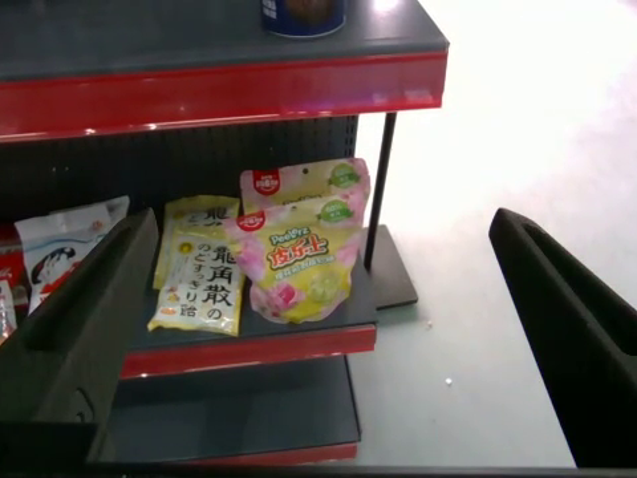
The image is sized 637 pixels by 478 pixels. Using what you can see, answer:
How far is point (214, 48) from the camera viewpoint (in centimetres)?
31.3

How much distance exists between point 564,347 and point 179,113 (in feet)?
0.936

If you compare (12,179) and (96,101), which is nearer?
(96,101)

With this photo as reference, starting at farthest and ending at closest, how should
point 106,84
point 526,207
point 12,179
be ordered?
point 526,207
point 12,179
point 106,84

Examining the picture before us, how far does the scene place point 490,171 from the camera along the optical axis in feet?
5.767

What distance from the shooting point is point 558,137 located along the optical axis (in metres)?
1.896

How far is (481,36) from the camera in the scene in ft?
7.633

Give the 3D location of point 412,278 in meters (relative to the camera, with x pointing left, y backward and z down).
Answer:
(-0.296, -1.433, 0.125)

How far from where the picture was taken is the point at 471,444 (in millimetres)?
1134

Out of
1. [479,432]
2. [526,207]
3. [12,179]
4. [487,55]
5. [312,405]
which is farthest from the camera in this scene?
[487,55]

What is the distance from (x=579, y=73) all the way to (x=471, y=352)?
5.354 feet

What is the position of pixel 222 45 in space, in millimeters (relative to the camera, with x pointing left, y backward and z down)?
(71, -316, -142)

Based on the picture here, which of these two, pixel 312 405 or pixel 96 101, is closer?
pixel 96 101

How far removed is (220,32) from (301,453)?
2.827 feet

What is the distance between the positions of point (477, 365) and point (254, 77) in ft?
3.824

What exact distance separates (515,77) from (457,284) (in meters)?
1.255

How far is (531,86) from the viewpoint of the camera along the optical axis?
2099mm

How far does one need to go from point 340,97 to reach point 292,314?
0.378m

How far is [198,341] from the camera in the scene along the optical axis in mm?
629

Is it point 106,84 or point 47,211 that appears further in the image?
point 47,211

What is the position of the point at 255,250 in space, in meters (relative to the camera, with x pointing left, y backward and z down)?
(0.081, -0.556, 0.014)

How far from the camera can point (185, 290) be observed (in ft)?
2.157

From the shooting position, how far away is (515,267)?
0.120 metres
